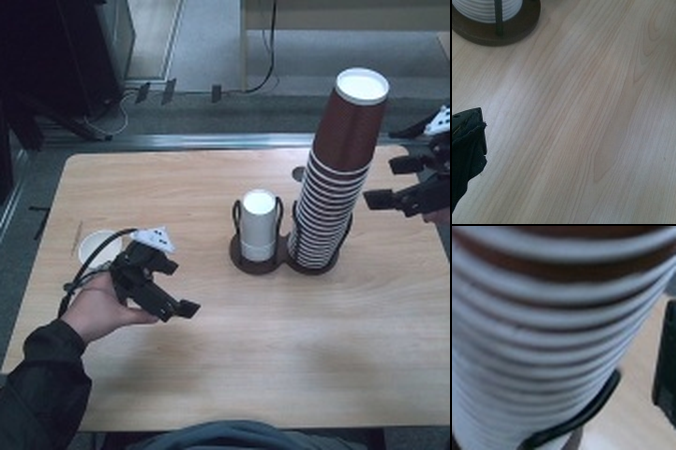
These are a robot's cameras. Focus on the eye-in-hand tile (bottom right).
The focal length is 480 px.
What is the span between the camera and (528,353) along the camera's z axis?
0.183 m

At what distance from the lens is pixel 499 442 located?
0.278 m

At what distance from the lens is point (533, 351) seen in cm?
18.1

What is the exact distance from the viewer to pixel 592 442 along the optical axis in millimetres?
379

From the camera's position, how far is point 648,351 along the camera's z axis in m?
0.422

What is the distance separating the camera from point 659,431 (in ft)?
1.283
